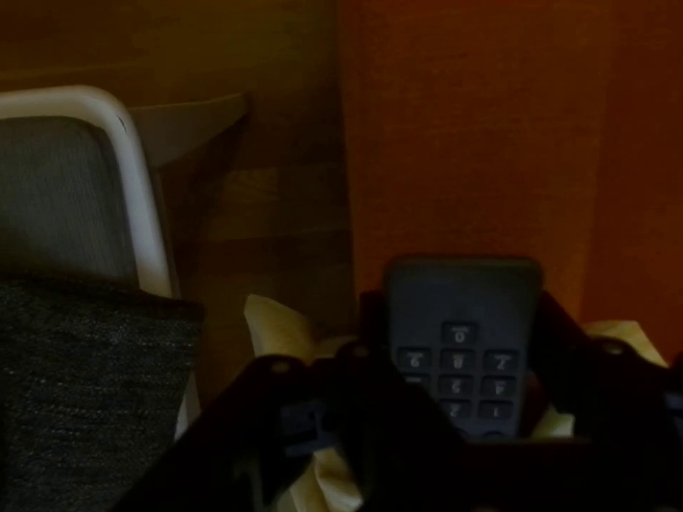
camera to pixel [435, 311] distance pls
Around 15.6cm.
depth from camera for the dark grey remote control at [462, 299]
Around 15.3cm.
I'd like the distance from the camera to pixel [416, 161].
Around 16.2cm.
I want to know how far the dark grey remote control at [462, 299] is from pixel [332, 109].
Around 70.5cm.
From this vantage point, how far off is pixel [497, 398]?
Around 16.3cm.
